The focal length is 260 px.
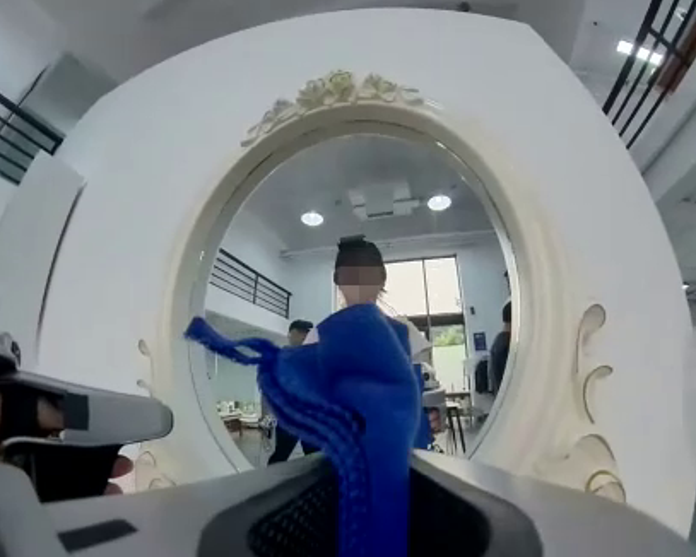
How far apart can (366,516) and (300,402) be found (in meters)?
0.048

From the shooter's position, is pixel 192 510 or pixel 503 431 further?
pixel 503 431

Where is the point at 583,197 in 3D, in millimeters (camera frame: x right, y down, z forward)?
(302, -119, 257)

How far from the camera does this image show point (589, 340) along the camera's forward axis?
185 mm

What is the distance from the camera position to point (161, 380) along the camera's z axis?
0.306 metres

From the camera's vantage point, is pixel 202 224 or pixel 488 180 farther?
pixel 202 224

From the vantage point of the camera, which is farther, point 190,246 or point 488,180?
point 190,246

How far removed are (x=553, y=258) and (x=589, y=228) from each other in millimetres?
101

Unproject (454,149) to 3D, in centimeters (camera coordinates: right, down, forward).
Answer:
(14.0, -18.2, 32.6)

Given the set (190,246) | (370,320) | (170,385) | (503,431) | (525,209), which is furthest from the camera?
(190,246)

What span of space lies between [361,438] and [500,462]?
19.0 cm

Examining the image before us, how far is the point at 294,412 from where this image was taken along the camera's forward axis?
9.1 centimetres

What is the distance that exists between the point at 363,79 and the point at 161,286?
45.1 cm

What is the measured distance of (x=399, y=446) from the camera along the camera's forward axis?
7.4 centimetres

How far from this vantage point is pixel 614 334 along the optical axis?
0.613ft

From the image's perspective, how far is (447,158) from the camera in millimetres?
347

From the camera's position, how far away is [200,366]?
13.64 inches

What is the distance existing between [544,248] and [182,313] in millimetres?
472

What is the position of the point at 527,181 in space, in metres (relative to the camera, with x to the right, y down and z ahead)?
(0.204, -0.120, 0.255)

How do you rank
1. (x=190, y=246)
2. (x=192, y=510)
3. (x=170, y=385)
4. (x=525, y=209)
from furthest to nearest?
(x=190, y=246)
(x=170, y=385)
(x=525, y=209)
(x=192, y=510)

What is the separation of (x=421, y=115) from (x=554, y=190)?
0.207 metres

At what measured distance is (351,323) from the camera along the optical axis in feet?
0.320

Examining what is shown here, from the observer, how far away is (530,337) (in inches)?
7.91
